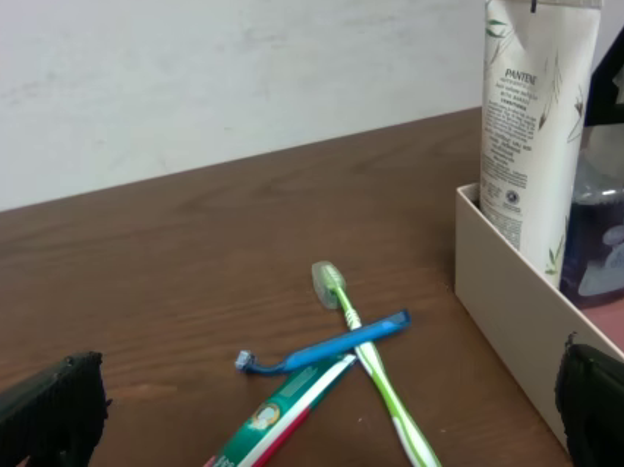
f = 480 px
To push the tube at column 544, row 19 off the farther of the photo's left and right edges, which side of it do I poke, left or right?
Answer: right
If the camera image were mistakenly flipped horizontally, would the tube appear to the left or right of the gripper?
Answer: left
